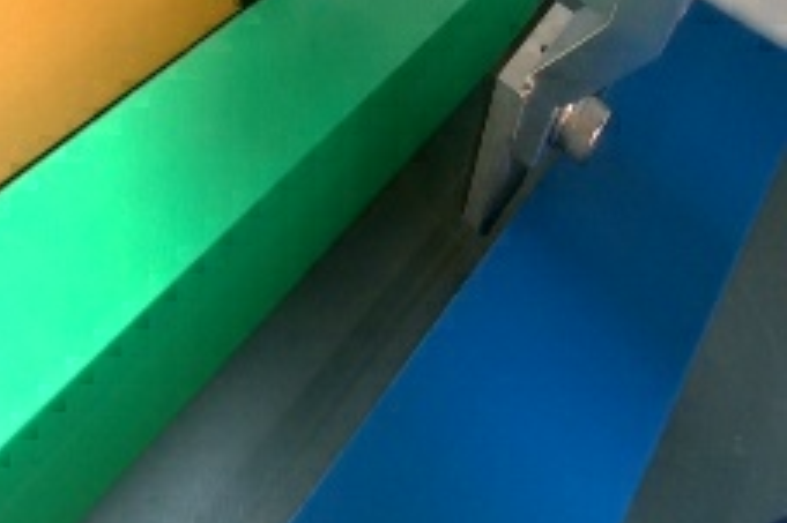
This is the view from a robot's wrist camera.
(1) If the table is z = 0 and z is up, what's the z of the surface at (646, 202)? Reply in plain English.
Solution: The surface at (646, 202) is 0.037 m above the table.
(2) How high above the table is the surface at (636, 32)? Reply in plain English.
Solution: Measured up from the table, the surface at (636, 32) is at 0.064 m.
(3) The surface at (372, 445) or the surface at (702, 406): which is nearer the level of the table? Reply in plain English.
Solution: Of the surface at (372, 445) and the surface at (702, 406), the surface at (702, 406) is lower.
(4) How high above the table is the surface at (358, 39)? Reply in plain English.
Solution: Measured up from the table, the surface at (358, 39) is at 0.036 m.
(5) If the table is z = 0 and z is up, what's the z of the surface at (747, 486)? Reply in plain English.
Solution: The surface at (747, 486) is 0.000 m above the table.
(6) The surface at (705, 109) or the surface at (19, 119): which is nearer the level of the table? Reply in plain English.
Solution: Of the surface at (705, 109) and the surface at (19, 119), the surface at (19, 119) is lower.
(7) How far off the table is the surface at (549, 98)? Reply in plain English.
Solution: Relative to the table, the height of the surface at (549, 98) is 0.047 m.
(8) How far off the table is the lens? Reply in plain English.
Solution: The lens's height over the table is 0.123 m.
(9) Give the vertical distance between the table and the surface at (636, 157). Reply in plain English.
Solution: Relative to the table, the height of the surface at (636, 157) is 0.037 m.
